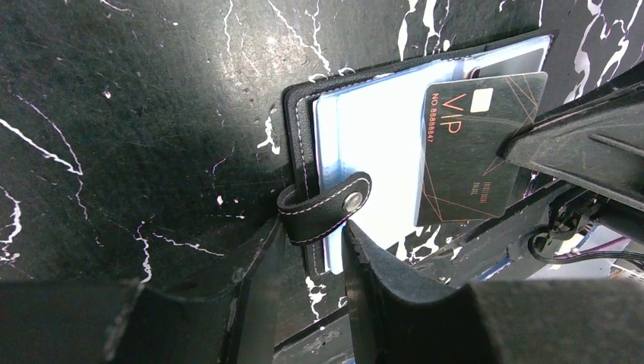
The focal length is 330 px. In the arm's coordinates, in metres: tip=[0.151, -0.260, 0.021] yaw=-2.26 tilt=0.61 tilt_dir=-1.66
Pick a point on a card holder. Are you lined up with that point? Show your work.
Card holder: pixel (302, 94)
Where the gripper would land if it went straight down: (310, 224)
Error right in the image ~ 0.001 m
Error up in the image ~ 0.057 m
Image right, in the arm's axes = (cos(yaw), sin(yaw)) = (cos(-2.26), sin(-2.26)) = (-0.636, -0.772)
Image up, in the arm's axes = (-sin(yaw), cos(yaw)) = (0.772, -0.636)
Move = error right * image right + error up * image up = 0.001 * (-0.636, -0.772) + 0.057 * (0.772, -0.636) = (0.043, -0.037) m
Goal = tip + move = (0.151, -0.260) + (0.043, -0.037) = (0.194, -0.297) m
Length of the move = sqrt(0.043**2 + (-0.037)**2) = 0.057 m
Lined up (within 0.02 m)? 0.057 >= 0.02, so no
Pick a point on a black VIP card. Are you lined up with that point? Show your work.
Black VIP card: pixel (479, 109)
Where the gripper would land if it went straight down: (310, 224)
Error right in the image ~ 0.082 m
Error up in the image ~ 0.045 m
Image right, in the arm's axes = (cos(yaw), sin(yaw)) = (cos(-2.26), sin(-2.26)) = (-0.636, -0.772)
Image up, in the arm's axes = (-sin(yaw), cos(yaw)) = (0.772, -0.636)
Move = error right * image right + error up * image up = 0.082 * (-0.636, -0.772) + 0.045 * (0.772, -0.636) = (-0.017, -0.092) m
Goal = tip + move = (0.151, -0.260) + (-0.017, -0.092) = (0.134, -0.352) m
Length of the move = sqrt((-0.017)**2 + (-0.092)**2) = 0.094 m
Lined up (within 0.02 m)? 0.094 >= 0.02, so no
